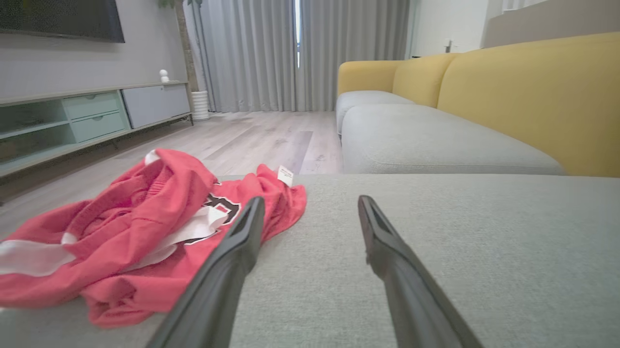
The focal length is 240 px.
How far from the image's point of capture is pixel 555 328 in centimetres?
17.0

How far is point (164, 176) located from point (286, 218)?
0.509 ft

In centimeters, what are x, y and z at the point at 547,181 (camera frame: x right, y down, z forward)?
(42.6, -0.5, 40.7)

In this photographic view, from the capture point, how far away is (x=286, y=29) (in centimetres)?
327.4

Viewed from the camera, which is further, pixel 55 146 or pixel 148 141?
pixel 148 141

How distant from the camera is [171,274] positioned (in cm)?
20.9

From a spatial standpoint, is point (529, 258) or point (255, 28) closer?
point (529, 258)

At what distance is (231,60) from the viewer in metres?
3.489

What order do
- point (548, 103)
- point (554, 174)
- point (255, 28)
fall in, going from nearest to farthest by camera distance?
point (554, 174) < point (548, 103) < point (255, 28)

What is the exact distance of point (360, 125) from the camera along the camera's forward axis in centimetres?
103.0

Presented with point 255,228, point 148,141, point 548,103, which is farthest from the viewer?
point 148,141

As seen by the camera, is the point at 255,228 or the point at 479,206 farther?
the point at 479,206

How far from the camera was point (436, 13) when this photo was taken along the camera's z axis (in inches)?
88.40

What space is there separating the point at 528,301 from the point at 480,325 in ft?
0.182

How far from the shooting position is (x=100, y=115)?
1.653m

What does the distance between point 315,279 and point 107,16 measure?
284.3 cm

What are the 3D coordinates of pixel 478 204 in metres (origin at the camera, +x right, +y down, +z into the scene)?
(0.235, 0.028, 0.324)

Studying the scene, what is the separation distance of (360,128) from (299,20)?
3.044m

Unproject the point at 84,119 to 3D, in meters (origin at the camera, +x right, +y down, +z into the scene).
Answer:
(-1.529, -0.440, 1.539)

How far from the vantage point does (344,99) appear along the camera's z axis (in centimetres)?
213.1

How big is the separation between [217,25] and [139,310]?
4.093 metres

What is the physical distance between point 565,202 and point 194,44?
13.827 feet

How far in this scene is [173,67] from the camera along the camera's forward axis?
9.523 ft
